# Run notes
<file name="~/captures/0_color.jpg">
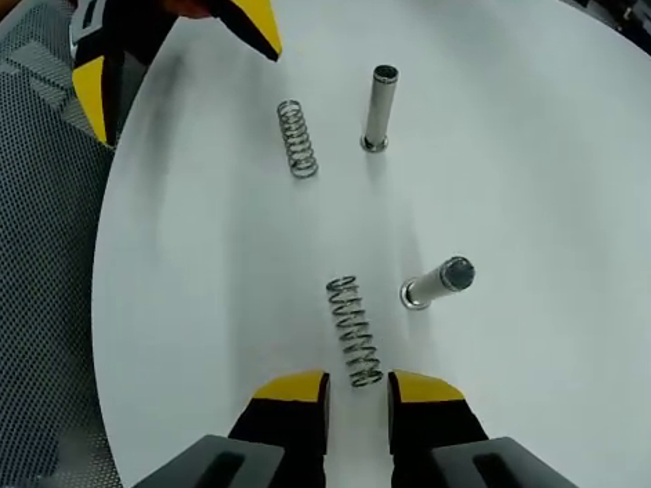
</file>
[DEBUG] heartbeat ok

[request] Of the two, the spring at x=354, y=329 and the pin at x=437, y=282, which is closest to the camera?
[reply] pin
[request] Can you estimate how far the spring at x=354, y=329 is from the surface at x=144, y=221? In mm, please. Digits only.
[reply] 144
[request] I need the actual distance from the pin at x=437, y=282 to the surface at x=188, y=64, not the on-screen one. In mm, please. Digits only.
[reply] 270
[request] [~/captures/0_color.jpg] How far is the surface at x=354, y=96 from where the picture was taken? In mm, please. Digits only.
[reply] 183
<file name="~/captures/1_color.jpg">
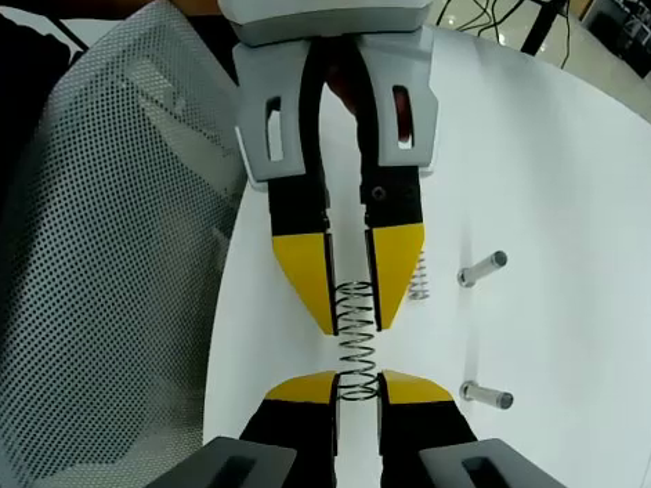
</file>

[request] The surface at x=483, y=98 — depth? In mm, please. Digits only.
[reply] 298
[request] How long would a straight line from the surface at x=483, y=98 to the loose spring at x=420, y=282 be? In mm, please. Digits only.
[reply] 259
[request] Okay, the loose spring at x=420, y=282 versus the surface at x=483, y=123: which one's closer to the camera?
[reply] loose spring at x=420, y=282
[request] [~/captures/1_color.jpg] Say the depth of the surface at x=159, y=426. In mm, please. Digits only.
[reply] 178
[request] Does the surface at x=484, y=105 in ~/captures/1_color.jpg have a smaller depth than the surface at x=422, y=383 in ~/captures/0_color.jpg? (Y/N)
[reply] N
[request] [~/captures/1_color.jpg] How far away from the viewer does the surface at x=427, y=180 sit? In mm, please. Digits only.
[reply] 255
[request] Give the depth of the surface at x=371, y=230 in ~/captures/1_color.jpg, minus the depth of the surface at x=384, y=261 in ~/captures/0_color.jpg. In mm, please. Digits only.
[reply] -35
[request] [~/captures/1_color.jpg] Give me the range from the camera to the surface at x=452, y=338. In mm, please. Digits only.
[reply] 204
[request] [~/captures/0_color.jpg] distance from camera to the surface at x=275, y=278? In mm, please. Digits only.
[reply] 146
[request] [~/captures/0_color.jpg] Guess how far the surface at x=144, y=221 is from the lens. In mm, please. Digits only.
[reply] 162
